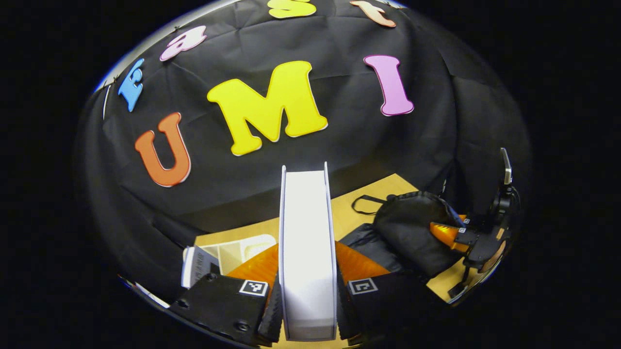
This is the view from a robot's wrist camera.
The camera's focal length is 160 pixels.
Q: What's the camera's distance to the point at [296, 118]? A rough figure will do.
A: about 48 cm
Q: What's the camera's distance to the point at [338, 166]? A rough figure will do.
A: about 60 cm
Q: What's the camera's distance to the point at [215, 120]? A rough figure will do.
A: about 41 cm
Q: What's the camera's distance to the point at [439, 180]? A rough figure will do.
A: about 61 cm
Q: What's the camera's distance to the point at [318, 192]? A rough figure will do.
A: about 13 cm
